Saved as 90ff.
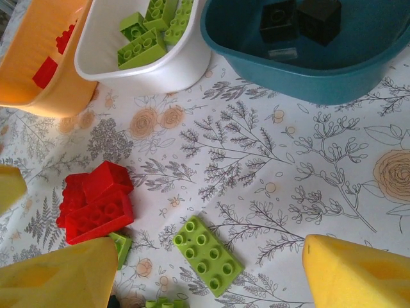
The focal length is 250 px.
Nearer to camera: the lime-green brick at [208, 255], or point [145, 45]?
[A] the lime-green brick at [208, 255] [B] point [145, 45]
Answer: [A]
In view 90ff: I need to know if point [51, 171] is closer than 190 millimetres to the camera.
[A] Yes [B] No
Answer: [B]
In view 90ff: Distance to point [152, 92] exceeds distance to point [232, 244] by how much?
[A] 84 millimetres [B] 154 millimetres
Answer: [A]
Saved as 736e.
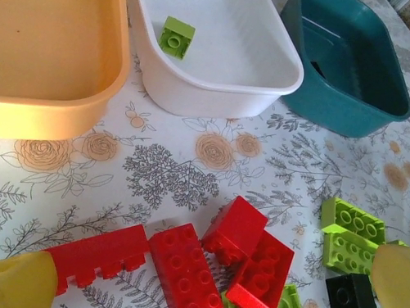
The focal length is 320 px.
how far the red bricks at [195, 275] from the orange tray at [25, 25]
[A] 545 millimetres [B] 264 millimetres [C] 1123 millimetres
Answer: [B]
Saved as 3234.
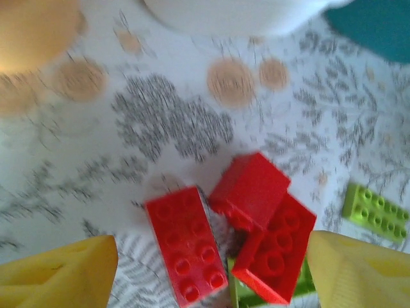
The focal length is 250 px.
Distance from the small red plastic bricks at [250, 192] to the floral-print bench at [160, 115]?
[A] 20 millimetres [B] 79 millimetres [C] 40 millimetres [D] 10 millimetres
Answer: [B]
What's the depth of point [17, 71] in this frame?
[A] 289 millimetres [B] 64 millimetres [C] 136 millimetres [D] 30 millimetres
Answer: [C]
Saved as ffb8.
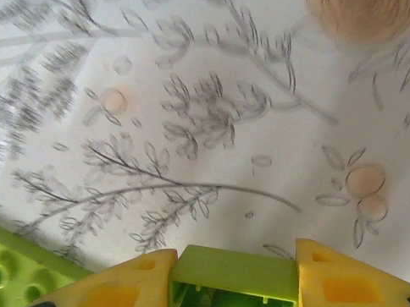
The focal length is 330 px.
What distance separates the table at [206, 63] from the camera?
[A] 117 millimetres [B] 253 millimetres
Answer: [A]
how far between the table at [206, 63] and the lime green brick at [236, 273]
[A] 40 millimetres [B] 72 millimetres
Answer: [B]
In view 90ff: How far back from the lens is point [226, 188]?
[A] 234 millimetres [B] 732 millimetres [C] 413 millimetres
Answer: [A]
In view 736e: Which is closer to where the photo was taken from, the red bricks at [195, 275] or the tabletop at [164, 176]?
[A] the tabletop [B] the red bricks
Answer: [B]
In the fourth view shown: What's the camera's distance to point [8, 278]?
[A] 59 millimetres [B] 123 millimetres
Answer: [B]
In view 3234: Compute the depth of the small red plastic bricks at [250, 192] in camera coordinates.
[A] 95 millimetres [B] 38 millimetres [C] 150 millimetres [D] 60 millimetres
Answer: [C]
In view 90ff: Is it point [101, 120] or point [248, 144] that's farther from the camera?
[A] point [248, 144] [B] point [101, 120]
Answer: [B]
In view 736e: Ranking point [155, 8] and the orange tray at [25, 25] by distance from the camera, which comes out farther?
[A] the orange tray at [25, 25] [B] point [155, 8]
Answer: [B]
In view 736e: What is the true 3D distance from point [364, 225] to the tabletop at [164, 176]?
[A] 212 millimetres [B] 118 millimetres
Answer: [A]
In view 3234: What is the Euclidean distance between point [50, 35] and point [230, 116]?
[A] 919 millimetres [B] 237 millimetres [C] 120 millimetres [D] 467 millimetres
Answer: [C]
